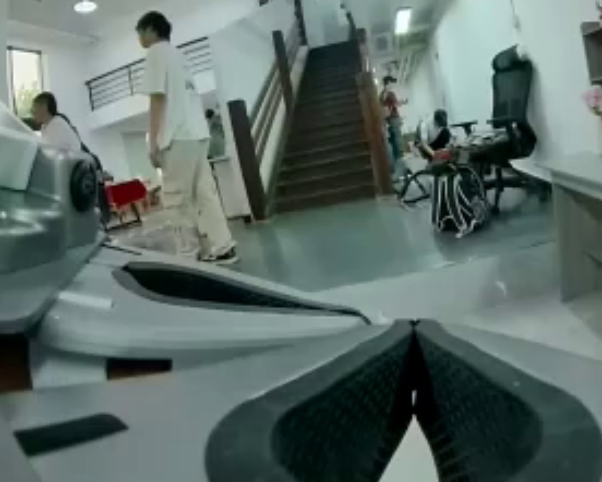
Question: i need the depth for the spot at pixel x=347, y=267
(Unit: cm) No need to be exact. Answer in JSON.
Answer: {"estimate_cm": 197}

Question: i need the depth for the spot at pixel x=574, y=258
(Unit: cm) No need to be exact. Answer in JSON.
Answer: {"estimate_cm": 118}

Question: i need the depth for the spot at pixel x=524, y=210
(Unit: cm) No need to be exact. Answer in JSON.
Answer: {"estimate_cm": 179}

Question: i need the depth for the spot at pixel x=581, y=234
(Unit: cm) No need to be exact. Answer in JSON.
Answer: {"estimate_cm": 113}

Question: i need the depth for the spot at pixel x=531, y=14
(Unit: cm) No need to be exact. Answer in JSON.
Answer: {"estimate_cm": 135}

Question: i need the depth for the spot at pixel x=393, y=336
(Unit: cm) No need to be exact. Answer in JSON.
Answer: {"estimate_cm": 10}

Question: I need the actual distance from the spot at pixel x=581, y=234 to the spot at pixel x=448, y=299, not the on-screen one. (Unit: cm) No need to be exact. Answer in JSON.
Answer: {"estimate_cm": 74}

